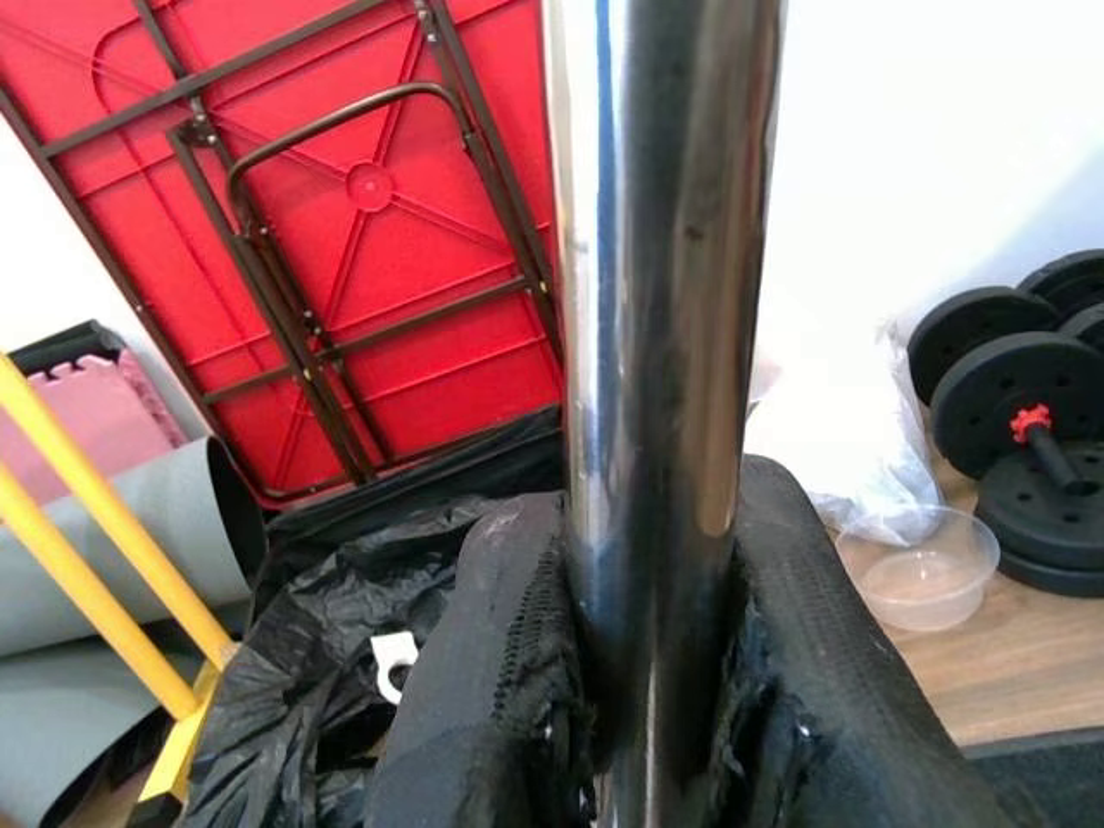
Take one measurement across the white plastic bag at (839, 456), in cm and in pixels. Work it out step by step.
Actual size ≈ 24.1 cm
Edges: (814, 349), (857, 532)
Size in the image = √((857 − 814)² + (532 − 349)²) = 188 px
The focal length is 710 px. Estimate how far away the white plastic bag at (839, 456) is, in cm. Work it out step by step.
Distance from the camera = focal length × actual size ÷ size in the image = 710 × 24.1 ÷ 188 = 91.0 cm
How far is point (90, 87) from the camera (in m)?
0.963
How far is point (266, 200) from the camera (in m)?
1.010
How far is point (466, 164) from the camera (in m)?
0.980
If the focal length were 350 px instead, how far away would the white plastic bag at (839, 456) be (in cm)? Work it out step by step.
Distance from the camera = focal length × actual size ÷ size in the image = 350 × 24.1 ÷ 188 = 44.9 cm
